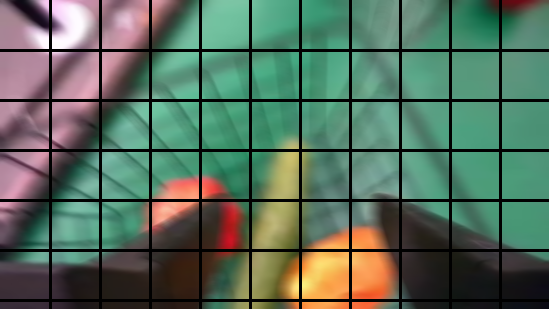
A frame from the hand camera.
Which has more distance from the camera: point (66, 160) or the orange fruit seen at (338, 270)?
point (66, 160)
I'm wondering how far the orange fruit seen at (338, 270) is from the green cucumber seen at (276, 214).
approx. 6 cm
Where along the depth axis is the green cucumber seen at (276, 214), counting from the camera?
approx. 23 cm
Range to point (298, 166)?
approx. 24 cm
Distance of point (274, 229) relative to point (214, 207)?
approx. 14 cm
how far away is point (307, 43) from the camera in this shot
approx. 34 cm
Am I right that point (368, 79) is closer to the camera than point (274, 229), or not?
no
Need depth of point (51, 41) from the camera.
approx. 35 cm
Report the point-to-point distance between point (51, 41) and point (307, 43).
approx. 33 cm
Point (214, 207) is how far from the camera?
approx. 9 cm
